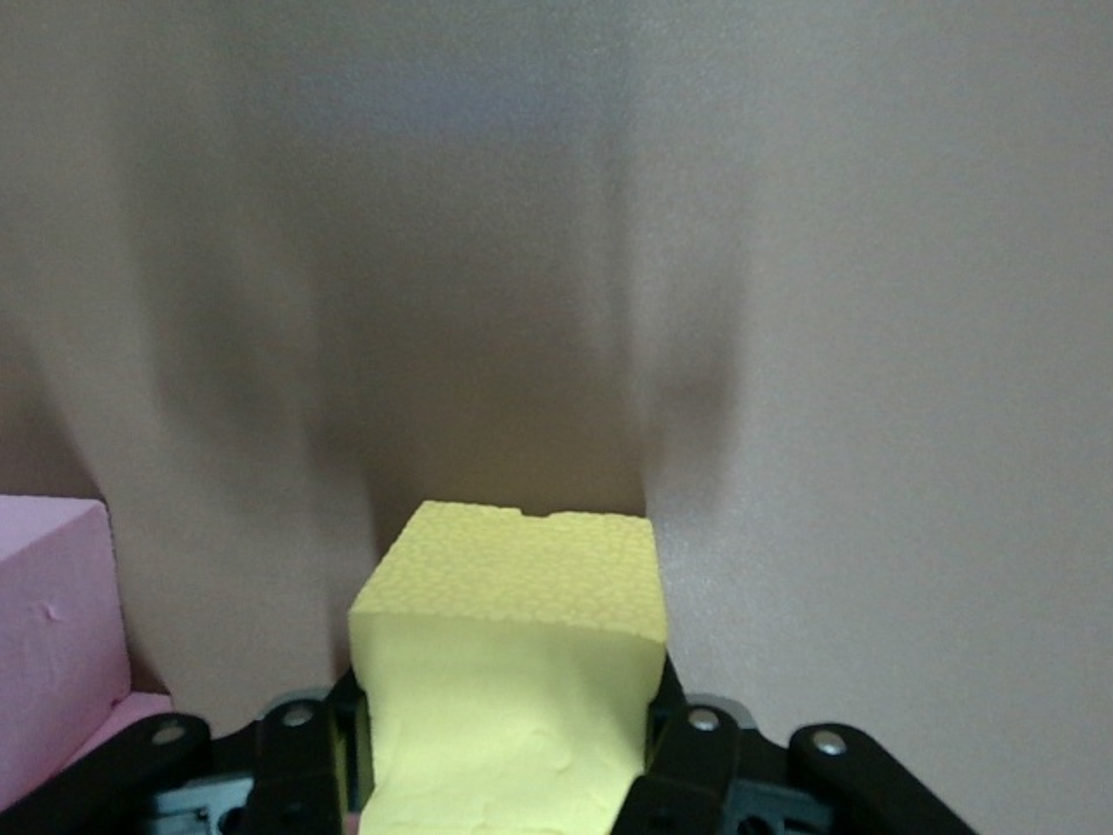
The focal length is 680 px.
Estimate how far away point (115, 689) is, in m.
0.183
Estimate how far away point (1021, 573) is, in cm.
17.9
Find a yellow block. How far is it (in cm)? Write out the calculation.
Pixel: (508, 630)
Endpoints: (355, 668), (661, 668)
Size in the image = 661 − 355 = 306 px
True size ≈ 5.5 cm
Distance = focal length × true size / size in the image = 680 × 5.5 / 306 = 12.2 cm
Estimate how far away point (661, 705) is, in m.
0.119
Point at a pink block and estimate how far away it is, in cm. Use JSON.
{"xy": [63, 653], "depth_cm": 16.3}
